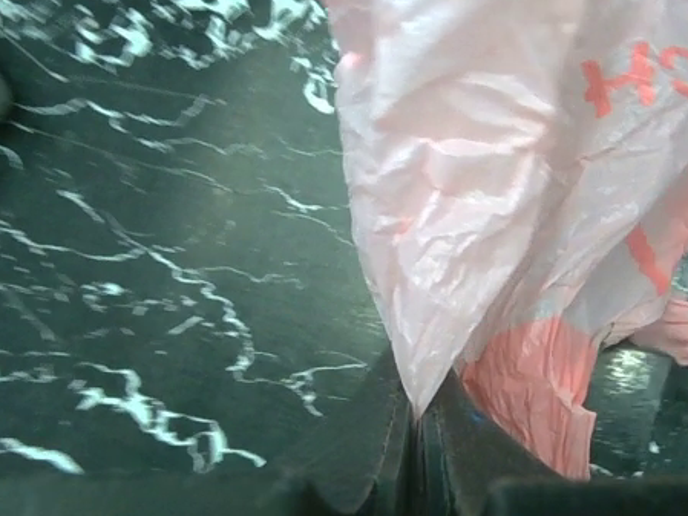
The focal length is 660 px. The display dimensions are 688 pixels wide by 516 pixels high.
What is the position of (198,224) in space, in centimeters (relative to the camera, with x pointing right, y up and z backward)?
(-7.4, 1.7, -35.7)

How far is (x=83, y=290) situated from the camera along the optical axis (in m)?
0.366

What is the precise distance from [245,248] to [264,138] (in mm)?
58

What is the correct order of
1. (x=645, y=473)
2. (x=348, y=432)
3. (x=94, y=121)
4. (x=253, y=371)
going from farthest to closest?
(x=94, y=121), (x=253, y=371), (x=645, y=473), (x=348, y=432)

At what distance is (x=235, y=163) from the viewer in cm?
35.7

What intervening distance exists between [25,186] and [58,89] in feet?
0.183

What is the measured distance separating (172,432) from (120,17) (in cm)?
22.5

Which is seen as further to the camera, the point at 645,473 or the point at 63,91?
the point at 63,91

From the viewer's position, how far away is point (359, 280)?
336mm

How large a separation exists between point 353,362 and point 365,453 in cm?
24.7

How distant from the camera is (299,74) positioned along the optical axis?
1.167ft

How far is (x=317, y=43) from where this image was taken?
14.00 inches

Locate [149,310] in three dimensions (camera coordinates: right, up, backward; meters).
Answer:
(-0.099, -0.027, -0.357)

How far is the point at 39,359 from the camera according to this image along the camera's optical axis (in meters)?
0.367

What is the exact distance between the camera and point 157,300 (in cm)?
35.7

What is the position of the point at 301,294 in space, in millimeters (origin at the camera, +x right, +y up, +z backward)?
(-20, -19, -341)

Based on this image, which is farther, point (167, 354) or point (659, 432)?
point (167, 354)

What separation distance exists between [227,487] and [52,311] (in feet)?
1.199

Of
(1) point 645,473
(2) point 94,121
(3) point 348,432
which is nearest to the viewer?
(3) point 348,432

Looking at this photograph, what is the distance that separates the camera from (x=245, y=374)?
13.46 inches

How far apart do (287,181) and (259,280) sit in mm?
53

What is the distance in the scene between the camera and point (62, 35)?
38.8 cm
